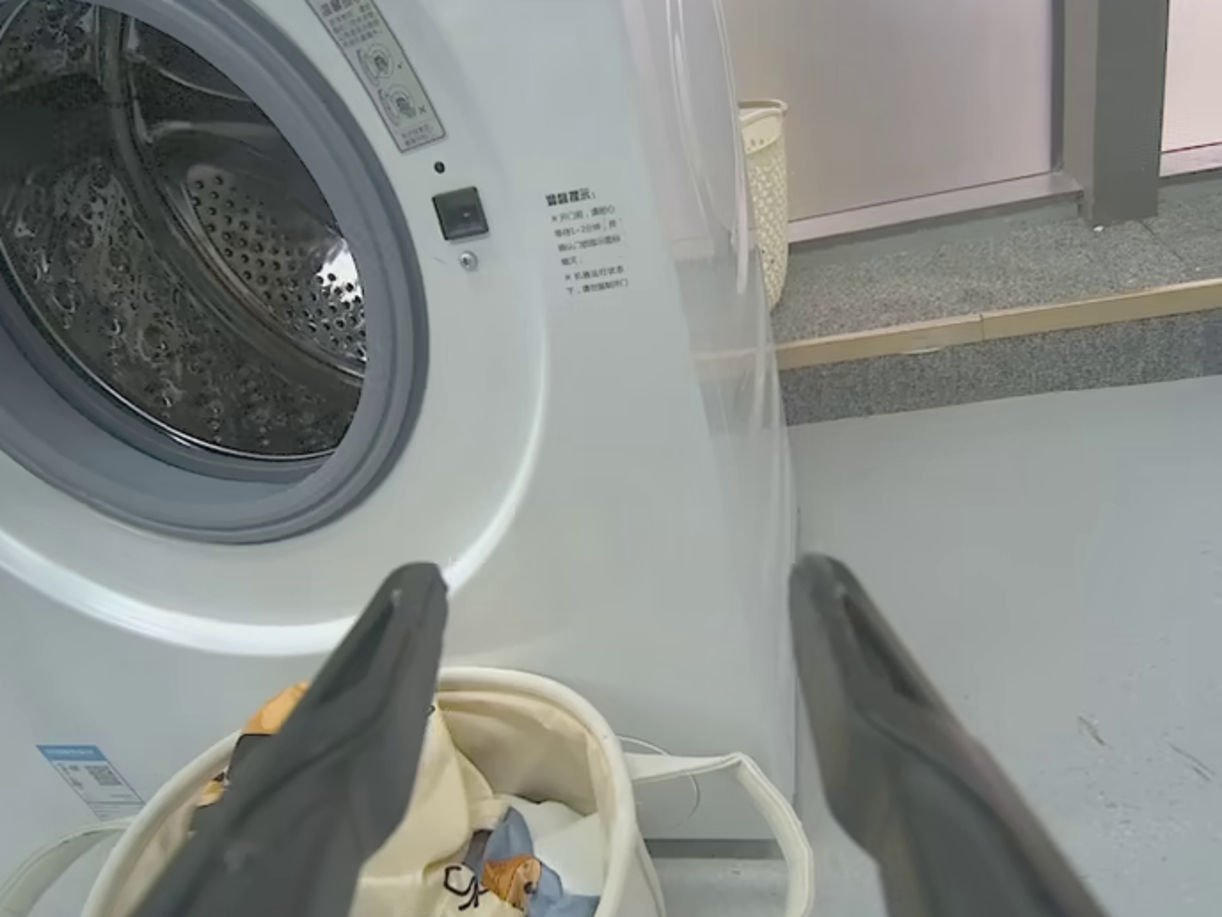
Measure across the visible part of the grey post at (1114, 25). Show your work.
True size ≈ 14.8 cm
Opposite edges: (1055, 25), (1167, 25)
Apparent size = 1167 − 1055 = 112 px
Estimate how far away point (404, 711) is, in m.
0.090
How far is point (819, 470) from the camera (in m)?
1.060
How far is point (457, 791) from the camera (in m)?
0.499
